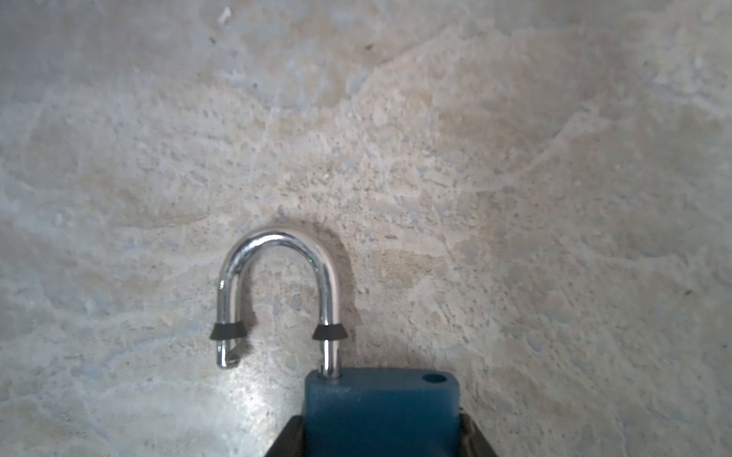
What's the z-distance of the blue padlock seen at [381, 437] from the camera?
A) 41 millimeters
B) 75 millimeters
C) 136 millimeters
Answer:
B)
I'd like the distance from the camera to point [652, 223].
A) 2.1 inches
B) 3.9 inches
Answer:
B)
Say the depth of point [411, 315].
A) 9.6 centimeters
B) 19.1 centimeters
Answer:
A)
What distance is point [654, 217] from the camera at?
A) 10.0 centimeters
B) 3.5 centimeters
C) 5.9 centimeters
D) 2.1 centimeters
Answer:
A)
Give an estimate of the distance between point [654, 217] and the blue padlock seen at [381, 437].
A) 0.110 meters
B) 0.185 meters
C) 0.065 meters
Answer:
A)
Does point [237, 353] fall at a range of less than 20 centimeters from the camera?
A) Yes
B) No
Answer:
A)
